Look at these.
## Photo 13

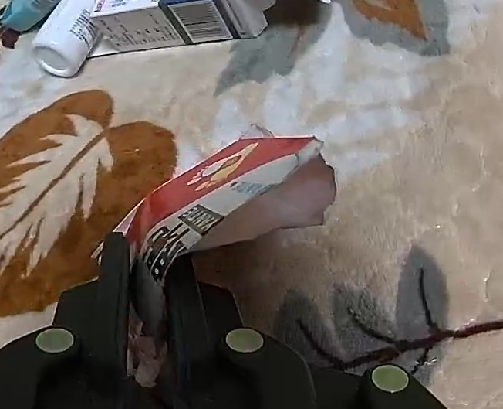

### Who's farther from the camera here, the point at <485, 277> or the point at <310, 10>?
the point at <310, 10>

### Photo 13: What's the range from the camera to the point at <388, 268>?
about 14.8 centimeters

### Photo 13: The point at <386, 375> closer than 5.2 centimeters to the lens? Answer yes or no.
no

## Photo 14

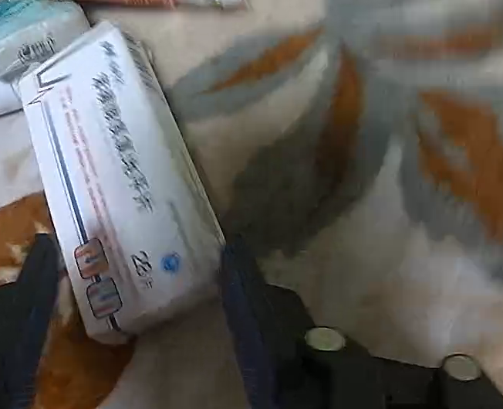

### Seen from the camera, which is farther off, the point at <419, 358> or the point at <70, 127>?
the point at <70, 127>

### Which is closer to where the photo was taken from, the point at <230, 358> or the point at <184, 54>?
the point at <230, 358>

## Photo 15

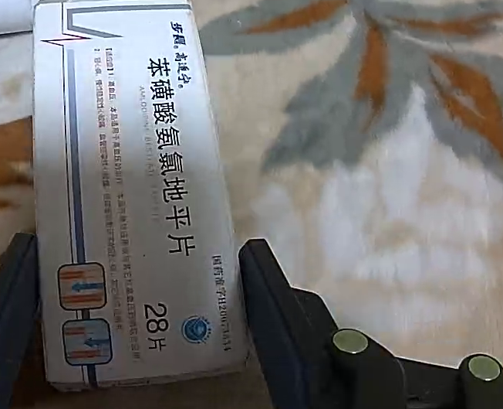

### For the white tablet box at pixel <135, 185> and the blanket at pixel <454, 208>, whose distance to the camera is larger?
the blanket

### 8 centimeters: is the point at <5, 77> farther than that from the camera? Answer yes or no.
yes

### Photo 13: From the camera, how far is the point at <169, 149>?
about 19.4 centimeters

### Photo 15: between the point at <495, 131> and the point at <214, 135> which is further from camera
the point at <495, 131>

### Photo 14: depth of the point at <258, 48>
about 17.3 centimeters

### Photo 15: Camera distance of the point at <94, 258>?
about 10.9 centimeters

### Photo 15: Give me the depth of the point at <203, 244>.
about 11.6 centimeters

